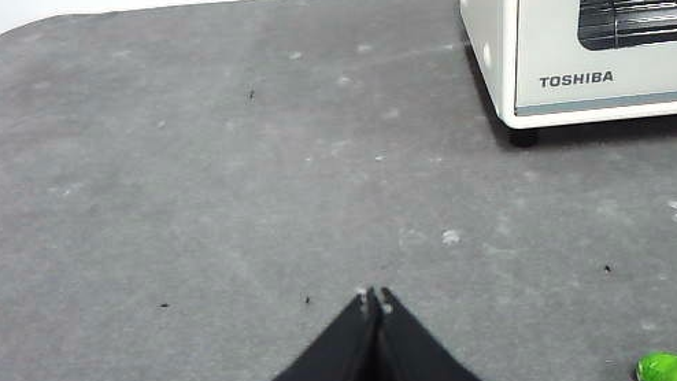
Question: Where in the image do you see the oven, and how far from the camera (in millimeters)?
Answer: column 639, row 91, 361 millimeters

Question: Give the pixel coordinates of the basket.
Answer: I can't see the basket here.

